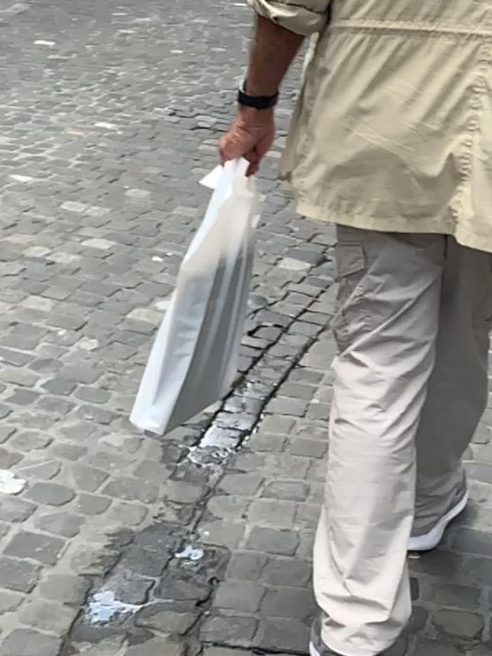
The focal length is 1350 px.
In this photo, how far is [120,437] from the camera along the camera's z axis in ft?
9.81

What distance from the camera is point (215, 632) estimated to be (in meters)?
2.31

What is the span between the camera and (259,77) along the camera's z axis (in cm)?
203

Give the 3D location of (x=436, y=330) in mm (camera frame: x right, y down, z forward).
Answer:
(297, 3, 2098)

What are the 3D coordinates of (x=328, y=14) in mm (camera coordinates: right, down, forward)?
(122, -458, 1982)

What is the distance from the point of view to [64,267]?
4.03 m

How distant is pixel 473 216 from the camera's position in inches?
74.4

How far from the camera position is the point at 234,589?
8.02 feet

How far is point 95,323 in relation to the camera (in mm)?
3649

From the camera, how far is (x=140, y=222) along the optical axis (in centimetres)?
450

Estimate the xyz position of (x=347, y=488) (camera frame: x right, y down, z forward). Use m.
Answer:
(0.16, 0.25, 2.09)

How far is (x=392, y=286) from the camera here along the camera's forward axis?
2.08 meters
